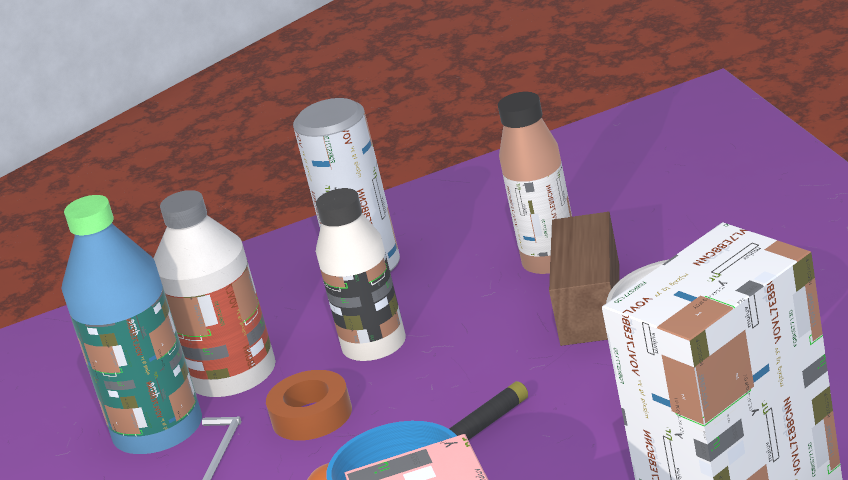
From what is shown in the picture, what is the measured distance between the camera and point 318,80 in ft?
13.133

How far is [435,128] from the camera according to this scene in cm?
374.4

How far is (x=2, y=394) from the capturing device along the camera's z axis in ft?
5.346

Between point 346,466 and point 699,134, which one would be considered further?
point 699,134

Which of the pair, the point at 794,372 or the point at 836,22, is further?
the point at 836,22

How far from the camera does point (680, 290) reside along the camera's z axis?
1.251m

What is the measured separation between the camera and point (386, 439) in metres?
1.322

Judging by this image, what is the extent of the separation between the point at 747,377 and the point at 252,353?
43.3cm

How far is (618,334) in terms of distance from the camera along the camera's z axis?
1.255 metres

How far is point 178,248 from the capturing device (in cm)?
152.1

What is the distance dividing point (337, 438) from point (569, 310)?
0.594 feet

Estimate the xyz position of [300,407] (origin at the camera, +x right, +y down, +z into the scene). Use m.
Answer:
(-0.083, 0.113, 1.498)

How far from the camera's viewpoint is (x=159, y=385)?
4.924 ft

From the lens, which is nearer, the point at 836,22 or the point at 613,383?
the point at 613,383

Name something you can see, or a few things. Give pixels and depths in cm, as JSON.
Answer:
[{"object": "bottle", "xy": [127, 334], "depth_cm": 147.6}, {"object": "marker", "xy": [491, 410], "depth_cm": 146.3}]

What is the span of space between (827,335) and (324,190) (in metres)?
0.383

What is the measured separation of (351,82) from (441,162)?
0.400m

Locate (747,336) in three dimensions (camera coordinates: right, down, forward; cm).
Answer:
(18.1, 5.4, 124.0)
